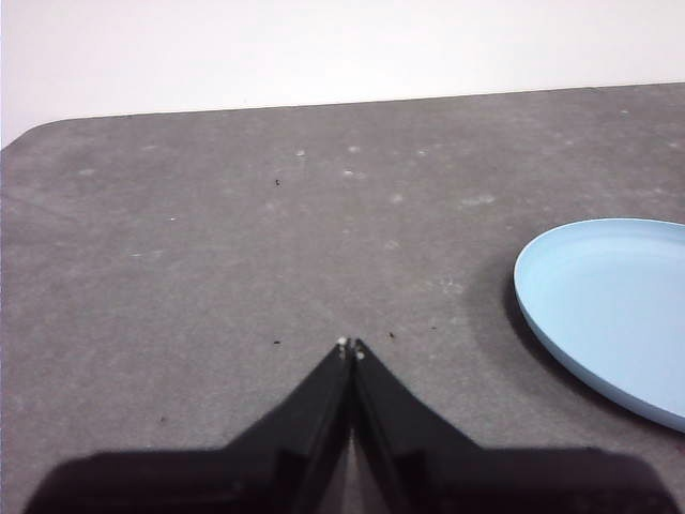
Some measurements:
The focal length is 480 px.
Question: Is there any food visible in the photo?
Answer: No, there isn't any.

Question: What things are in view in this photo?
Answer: A light blue plate and dark gripper fingers are in view over a speckled grey-brown surface, with a white background behind it.

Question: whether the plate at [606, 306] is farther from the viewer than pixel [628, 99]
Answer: no

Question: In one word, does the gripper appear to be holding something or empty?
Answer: Empty

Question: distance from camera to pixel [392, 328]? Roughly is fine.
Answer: about 0.32 m

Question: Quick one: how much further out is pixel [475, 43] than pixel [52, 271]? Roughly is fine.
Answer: about 0.36 m

